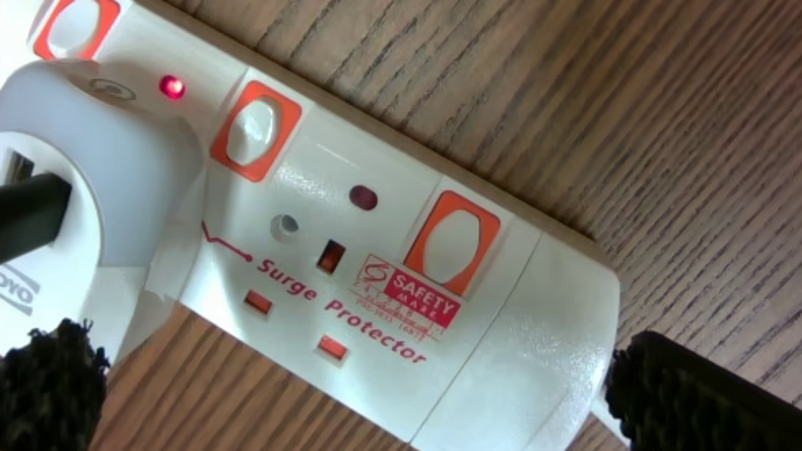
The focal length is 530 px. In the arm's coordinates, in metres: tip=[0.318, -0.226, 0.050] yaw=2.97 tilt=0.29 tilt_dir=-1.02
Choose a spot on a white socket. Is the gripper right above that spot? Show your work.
White socket: pixel (341, 246)
Where the gripper would land: (395, 281)
Gap right in the picture ≈ -0.013 m
Gap up in the picture ≈ 0.007 m
Picture right, in the arm's axes = (cos(yaw), sin(yaw)) = (cos(2.97), sin(2.97)) = (-0.985, 0.171)
Picture up, in the arm's axes = (-sin(yaw), cos(yaw)) = (-0.171, -0.985)
Move = gap right · picture right + gap up · picture up = -0.013 · (-0.985, 0.171) + 0.007 · (-0.171, -0.985) = (0.012, -0.009) m
Goal = tip + move = (0.318, -0.226) + (0.012, -0.009) = (0.330, -0.235) m
Distance to move = √(0.012² + (-0.009)²) = 0.015 m
Lined up (within 0.02 m)? 0.015 < 0.02, so yes
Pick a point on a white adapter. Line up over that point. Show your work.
White adapter: pixel (145, 173)
Where the gripper would land: (395, 281)
Gap right in the picture ≈ -0.047 m
Gap up in the picture ≈ 0.029 m
Picture right, in the arm's axes = (cos(yaw), sin(yaw)) = (cos(2.97), sin(2.97)) = (-0.985, 0.171)
Picture up, in the arm's axes = (-sin(yaw), cos(yaw)) = (-0.171, -0.985)
Move = gap right · picture right + gap up · picture up = -0.047 · (-0.985, 0.171) + 0.029 · (-0.171, -0.985) = (0.041, -0.037) m
Goal = tip + move = (0.318, -0.226) + (0.041, -0.037) = (0.359, -0.263) m
Distance to move = √(0.041² + (-0.037)²) = 0.055 m
Lined up before moving (within 0.02 m)? 0.055 ≥ 0.02, so no
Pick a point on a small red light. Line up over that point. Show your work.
Small red light: pixel (171, 86)
Where the gripper would land: (395, 281)
Gap right in the picture ≈ -0.058 m
Gap up in the picture ≈ 0.045 m
Picture right, in the arm's axes = (cos(yaw), sin(yaw)) = (cos(2.97), sin(2.97)) = (-0.985, 0.171)
Picture up, in the arm's axes = (-sin(yaw), cos(yaw)) = (-0.171, -0.985)
Move = gap right · picture right + gap up · picture up = -0.058 · (-0.985, 0.171) + 0.045 · (-0.171, -0.985) = (0.049, -0.054) m
Goal = tip + move = (0.318, -0.226) + (0.049, -0.054) = (0.367, -0.280) m
Distance to move = √(0.049² + (-0.054)²) = 0.073 m
Lined up before moving (within 0.02 m)? 0.073 ≥ 0.02, so no
